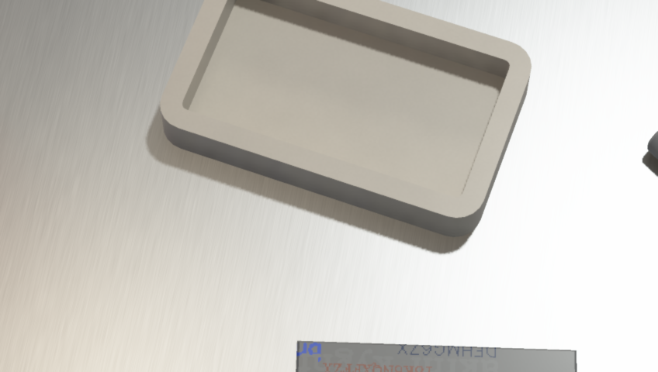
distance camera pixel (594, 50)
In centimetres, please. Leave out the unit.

73.8

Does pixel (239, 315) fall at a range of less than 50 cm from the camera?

no

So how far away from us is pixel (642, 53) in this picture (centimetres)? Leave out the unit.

73.8

